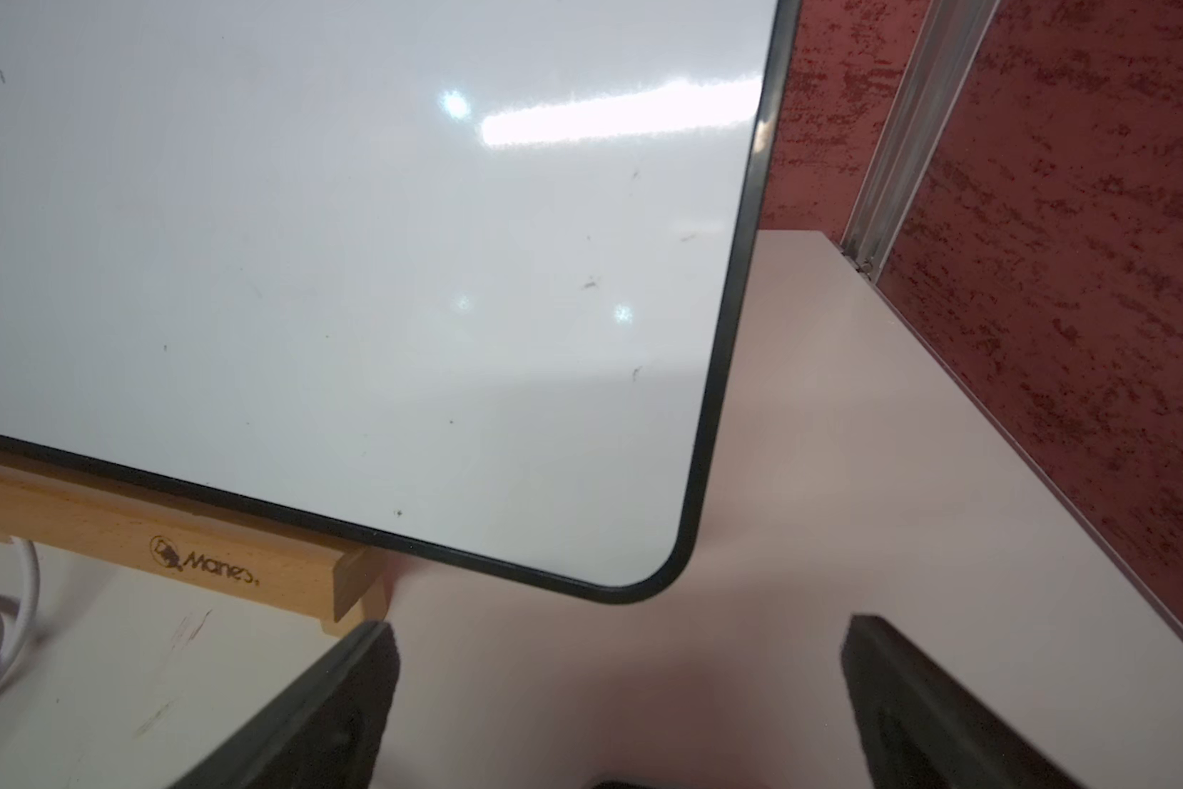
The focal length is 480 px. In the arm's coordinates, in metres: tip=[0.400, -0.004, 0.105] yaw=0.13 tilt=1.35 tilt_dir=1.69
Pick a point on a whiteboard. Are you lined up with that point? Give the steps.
Whiteboard: pixel (348, 210)
Going straight down, the gripper lands at: (605, 787)
Gap right in the image ≈ -0.076 m
Gap up in the image ≈ 0.087 m
Image right, in the arm's axes = (cos(yaw), sin(yaw)) = (cos(0.13), sin(0.13)) = (0.992, 0.130)
Image up, in the arm's axes = (-sin(yaw), cos(yaw)) = (-0.130, 0.992)
Move = gap right × image right + gap up × image up = -0.076 × (0.992, 0.130) + 0.087 × (-0.130, 0.992) = (-0.087, 0.076) m
Target = tip + move = (0.400, -0.004) + (-0.087, 0.076) = (0.313, 0.072) m
Distance to move = √((-0.087)² + 0.076²) = 0.116 m
Lined up (within 0.02 m)? 0.116 ≥ 0.02, so no
